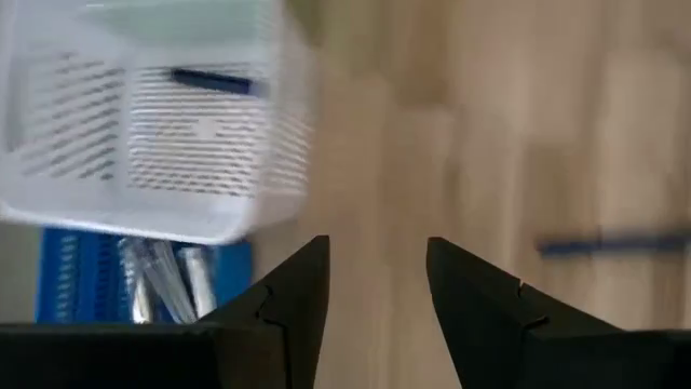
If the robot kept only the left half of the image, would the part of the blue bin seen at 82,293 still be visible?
yes

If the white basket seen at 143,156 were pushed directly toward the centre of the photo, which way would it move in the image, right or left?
right

